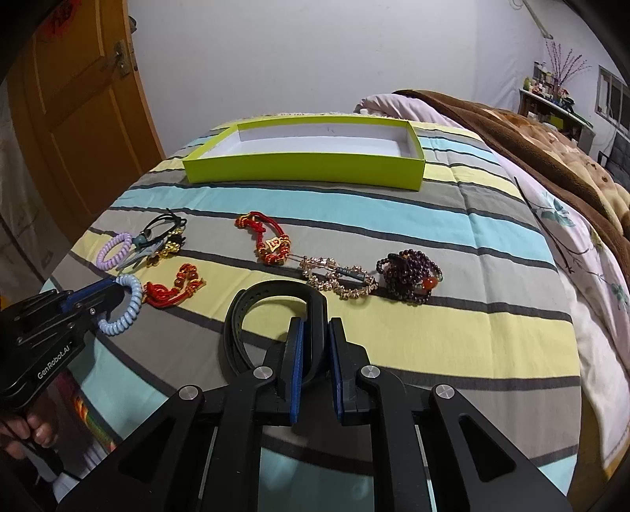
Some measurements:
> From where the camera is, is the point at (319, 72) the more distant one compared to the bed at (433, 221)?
Yes
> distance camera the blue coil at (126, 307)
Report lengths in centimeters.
Roughly 15.3cm
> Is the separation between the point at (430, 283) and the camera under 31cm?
Yes
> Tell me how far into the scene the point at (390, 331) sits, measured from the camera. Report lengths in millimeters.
Roughly 129mm
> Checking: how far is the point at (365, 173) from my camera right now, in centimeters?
Roughly 21.7cm
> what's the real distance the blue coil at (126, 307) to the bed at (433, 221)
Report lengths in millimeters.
Roughly 268mm
